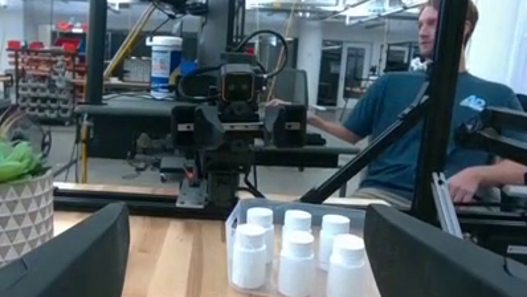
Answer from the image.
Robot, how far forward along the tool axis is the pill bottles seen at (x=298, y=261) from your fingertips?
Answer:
Around 34.6 centimeters to go.
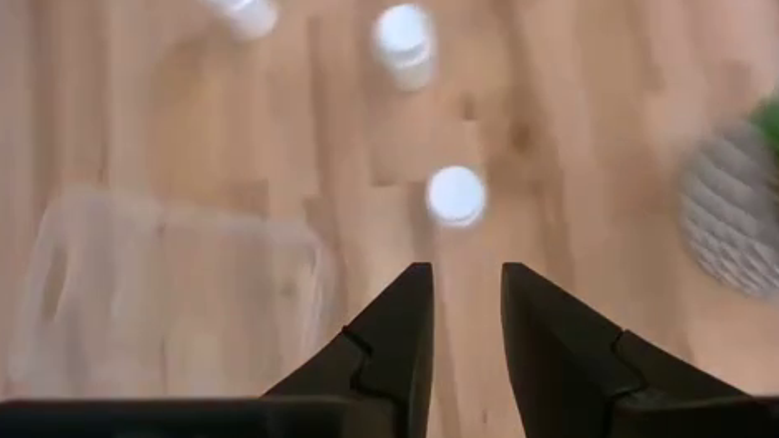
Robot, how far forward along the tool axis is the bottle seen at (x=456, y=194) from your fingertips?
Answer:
Around 27.9 centimeters to go.
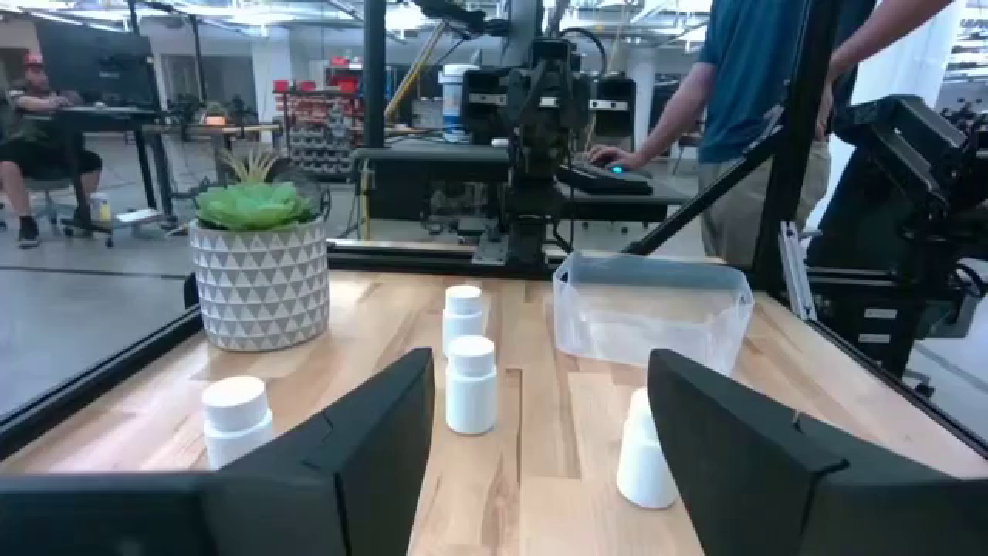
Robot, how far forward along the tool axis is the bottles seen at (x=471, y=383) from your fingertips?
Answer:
Around 24.8 centimeters to go.
